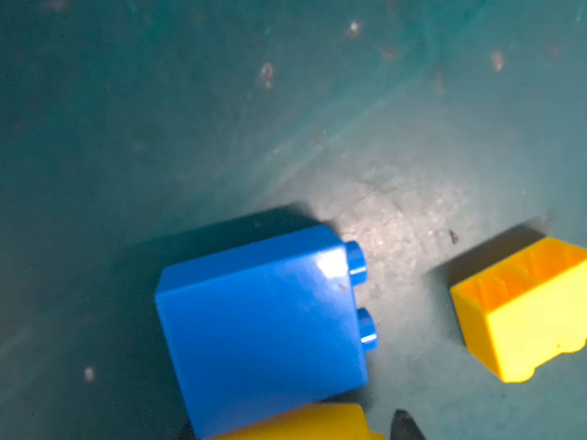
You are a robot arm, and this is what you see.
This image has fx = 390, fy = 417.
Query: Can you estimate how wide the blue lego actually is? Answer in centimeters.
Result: 4 cm
